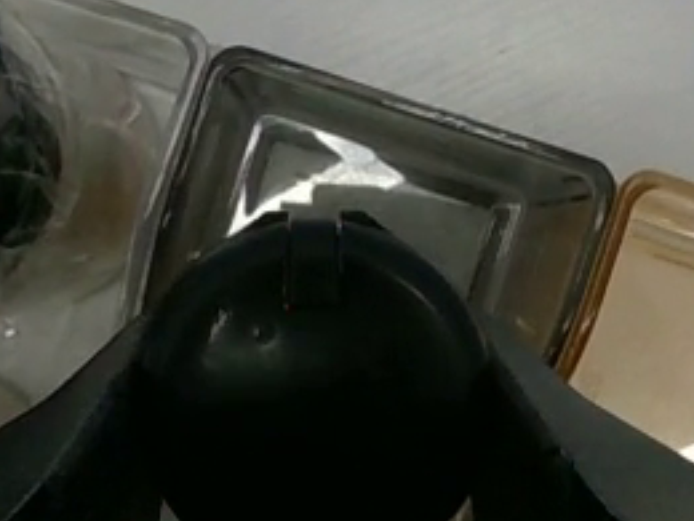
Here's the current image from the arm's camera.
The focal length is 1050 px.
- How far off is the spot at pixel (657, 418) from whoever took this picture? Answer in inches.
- ~10.4 in
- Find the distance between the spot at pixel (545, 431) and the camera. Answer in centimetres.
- ~10.2 cm
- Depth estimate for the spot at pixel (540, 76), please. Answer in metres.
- ~0.260 m
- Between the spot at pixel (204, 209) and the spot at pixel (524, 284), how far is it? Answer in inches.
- ~3.1 in
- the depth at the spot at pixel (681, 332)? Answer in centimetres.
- ~26.3 cm
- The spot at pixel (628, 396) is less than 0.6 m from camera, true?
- yes
